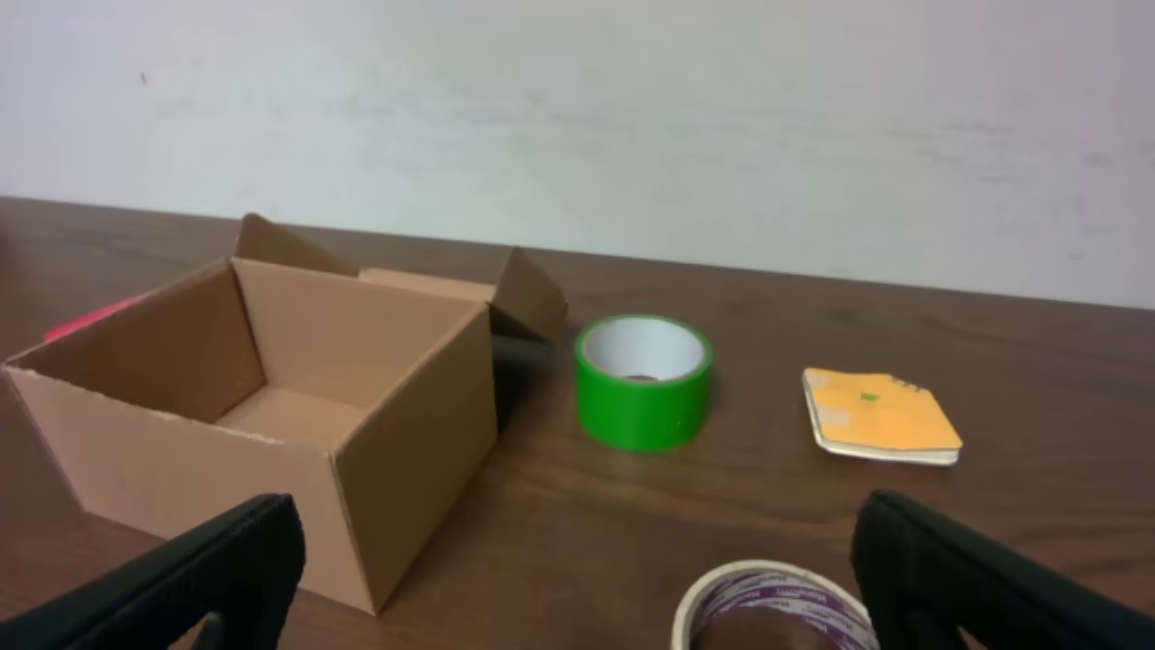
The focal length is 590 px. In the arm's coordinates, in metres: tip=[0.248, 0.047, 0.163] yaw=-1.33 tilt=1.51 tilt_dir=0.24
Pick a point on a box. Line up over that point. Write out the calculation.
Box: pixel (291, 376)
Where the gripper would land: below the image
Error right in the image ≈ -0.202 m
Error up in the image ≈ 0.274 m
Image right, in the arm's axes = (cos(yaw), sin(yaw)) = (cos(-1.33), sin(-1.33)) = (0.238, -0.971)
Image up, in the arm's axes = (-sin(yaw), cos(yaw)) = (0.971, 0.238)
Move = error right × image right + error up × image up = -0.202 × (0.238, -0.971) + 0.274 × (0.971, 0.238) = (0.218, 0.261) m
Target = tip + move = (0.248, 0.047) + (0.218, 0.261) = (0.466, 0.308) m
Distance to move = √(0.218² + 0.261²) = 0.340 m
Lined up to begin with (within 0.02 m)? 0.340 ≥ 0.02, so no
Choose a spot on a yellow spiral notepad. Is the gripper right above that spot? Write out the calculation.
Yellow spiral notepad: pixel (879, 421)
Where the gripper would land: below the image
Error right in the image ≈ 0.185 m
Error up in the image ≈ 0.224 m
Image right, in the arm's axes = (cos(yaw), sin(yaw)) = (cos(-1.33), sin(-1.33)) = (0.238, -0.971)
Image up, in the arm's axes = (-sin(yaw), cos(yaw)) = (0.971, 0.238)
Move = error right × image right + error up × image up = 0.185 × (0.238, -0.971) + 0.224 × (0.971, 0.238) = (0.262, -0.126) m
Target = tip + move = (0.248, 0.047) + (0.262, -0.126) = (0.510, -0.079) m
Distance to move = √(0.262² + (-0.126)²) = 0.291 m
Lined up (within 0.02 m)? 0.291 ≥ 0.02, so no
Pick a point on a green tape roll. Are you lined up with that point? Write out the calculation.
Green tape roll: pixel (643, 354)
Where the gripper would land: below the image
Error right in the image ≈ 0.045 m
Error up in the image ≈ 0.294 m
Image right, in the arm's axes = (cos(yaw), sin(yaw)) = (cos(-1.33), sin(-1.33)) = (0.238, -0.971)
Image up, in the arm's axes = (-sin(yaw), cos(yaw)) = (0.971, 0.238)
Move = error right × image right + error up × image up = 0.045 × (0.238, -0.971) + 0.294 × (0.971, 0.238) = (0.296, 0.026) m
Target = tip + move = (0.248, 0.047) + (0.296, 0.026) = (0.544, 0.073) m
Distance to move = √(0.296² + 0.026²) = 0.297 m
Lined up (within 0.02 m)? 0.297 ≥ 0.02, so no
